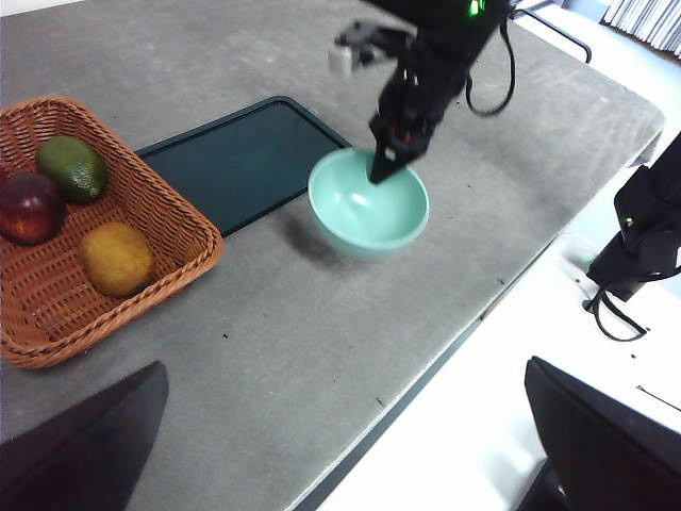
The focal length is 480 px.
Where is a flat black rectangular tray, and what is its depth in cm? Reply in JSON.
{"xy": [246, 160], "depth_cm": 61.2}
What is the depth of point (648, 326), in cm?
56.0
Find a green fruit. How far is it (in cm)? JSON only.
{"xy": [73, 169], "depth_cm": 47.7}
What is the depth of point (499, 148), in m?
0.73
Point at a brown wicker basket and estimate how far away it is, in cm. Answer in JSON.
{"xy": [203, 250], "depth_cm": 44.7}
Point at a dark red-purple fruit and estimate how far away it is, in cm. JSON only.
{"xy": [29, 208], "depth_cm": 43.8}
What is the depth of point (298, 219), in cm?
56.8
